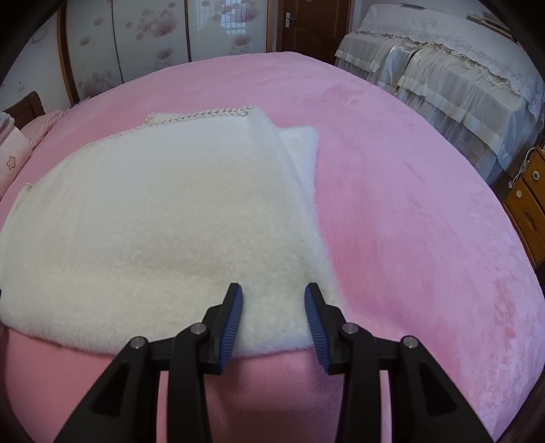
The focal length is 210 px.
In the real scene, the spot at (173, 82) and the spot at (286, 207) are separated by sixty-eight centimetres, point to point.
Between the spot at (173, 82) and the spot at (138, 80), the one that comes first in depth is the spot at (173, 82).
The spot at (224, 365) sits seven centimetres from the camera.
The camera is separated from the spot at (286, 207) by fifteen centimetres.
Of the spot at (300, 145) and the spot at (257, 121), the one nearer the lens is the spot at (300, 145).
